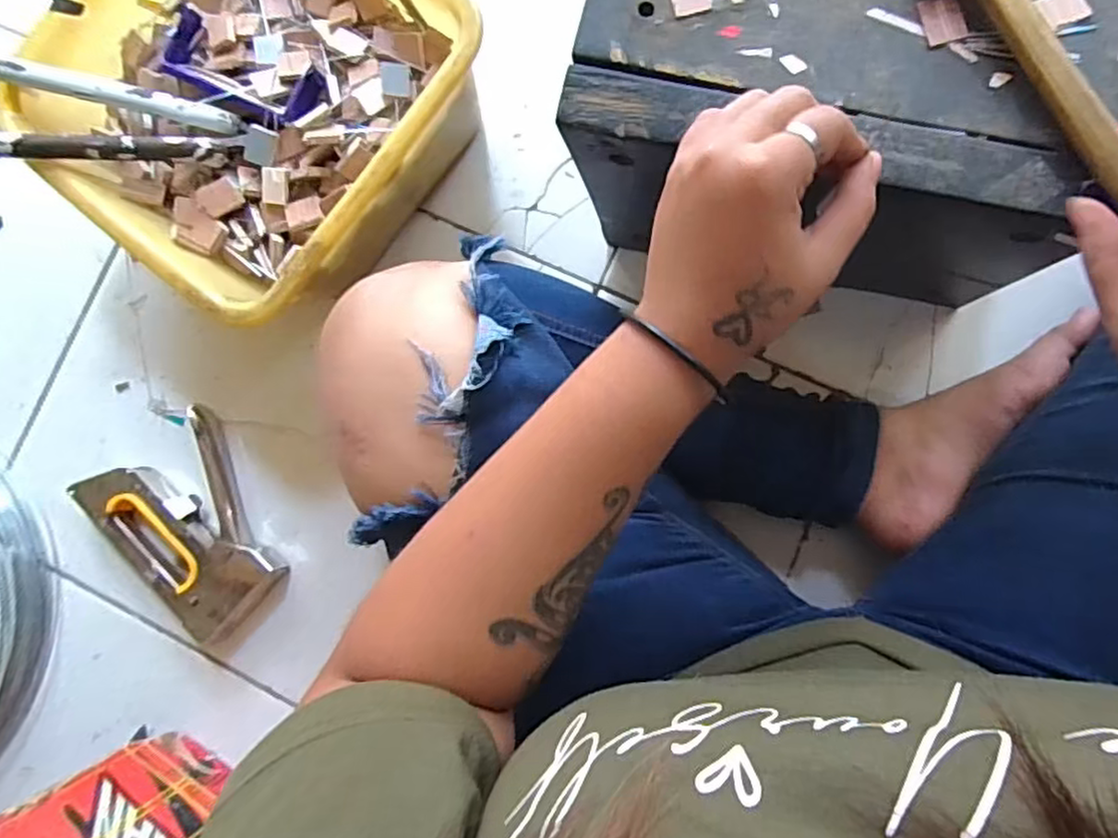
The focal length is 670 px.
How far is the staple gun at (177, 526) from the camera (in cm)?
53.8
